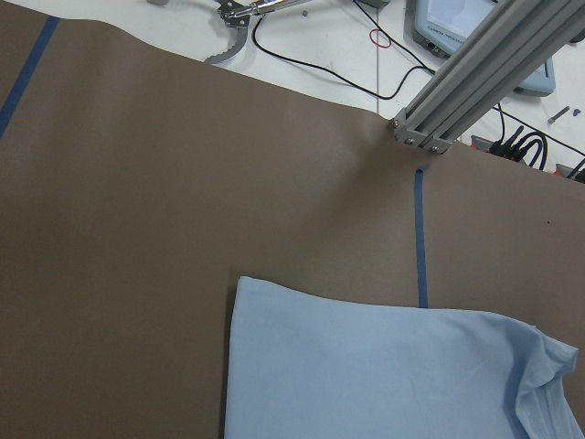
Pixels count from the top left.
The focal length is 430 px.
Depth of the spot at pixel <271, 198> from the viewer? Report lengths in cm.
40.5 centimeters from the camera.

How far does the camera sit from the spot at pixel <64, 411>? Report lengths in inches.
Estimated at 11.2 inches.

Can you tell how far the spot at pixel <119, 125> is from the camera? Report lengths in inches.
15.1 inches.

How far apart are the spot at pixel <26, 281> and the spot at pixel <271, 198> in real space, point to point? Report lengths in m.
Looks like 0.209 meters.

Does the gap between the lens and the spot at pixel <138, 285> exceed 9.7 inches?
Yes.

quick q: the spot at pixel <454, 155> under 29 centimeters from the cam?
No.

